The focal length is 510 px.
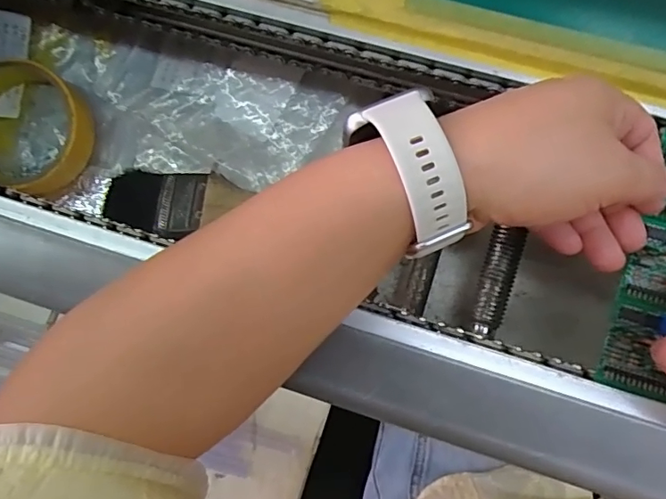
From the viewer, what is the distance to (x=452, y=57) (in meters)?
0.26

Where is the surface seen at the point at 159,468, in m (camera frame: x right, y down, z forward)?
(-0.069, 0.087, 0.197)

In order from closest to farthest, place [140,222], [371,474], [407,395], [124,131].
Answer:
[407,395], [140,222], [124,131], [371,474]

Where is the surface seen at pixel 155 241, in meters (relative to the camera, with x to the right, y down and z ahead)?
(-0.093, -0.004, 0.260)

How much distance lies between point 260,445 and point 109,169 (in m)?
0.28

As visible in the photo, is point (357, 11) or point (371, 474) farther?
point (371, 474)

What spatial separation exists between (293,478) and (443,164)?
387 millimetres

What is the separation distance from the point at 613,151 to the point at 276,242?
0.419ft

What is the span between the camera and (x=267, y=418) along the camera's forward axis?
47.3 centimetres

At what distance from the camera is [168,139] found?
34.9cm

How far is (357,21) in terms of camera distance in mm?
259

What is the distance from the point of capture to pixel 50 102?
1.191ft

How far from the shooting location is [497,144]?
0.601 feet

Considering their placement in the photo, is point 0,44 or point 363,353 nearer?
point 363,353

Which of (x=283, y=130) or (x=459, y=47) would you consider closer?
(x=459, y=47)

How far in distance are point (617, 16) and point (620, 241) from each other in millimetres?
116

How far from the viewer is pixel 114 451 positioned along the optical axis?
0.18 meters

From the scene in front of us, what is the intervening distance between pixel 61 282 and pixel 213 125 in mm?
149

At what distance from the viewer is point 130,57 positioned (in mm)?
358

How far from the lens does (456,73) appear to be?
0.26m

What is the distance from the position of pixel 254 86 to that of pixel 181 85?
5.5 centimetres

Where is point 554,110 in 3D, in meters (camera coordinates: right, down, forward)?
(0.080, -0.051, 0.191)

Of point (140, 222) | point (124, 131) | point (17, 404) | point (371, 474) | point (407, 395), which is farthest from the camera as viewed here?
point (371, 474)
